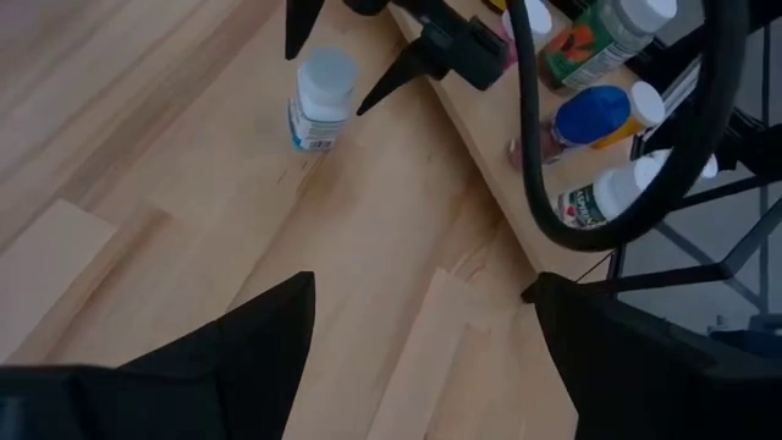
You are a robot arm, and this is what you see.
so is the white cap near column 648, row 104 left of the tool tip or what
no

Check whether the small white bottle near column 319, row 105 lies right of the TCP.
no

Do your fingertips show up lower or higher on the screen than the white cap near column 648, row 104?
lower

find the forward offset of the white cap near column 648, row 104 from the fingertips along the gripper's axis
0.295m

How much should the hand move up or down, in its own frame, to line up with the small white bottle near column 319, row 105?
0.038m up

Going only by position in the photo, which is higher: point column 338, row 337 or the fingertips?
the fingertips

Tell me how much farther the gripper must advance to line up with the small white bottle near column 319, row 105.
0.205m

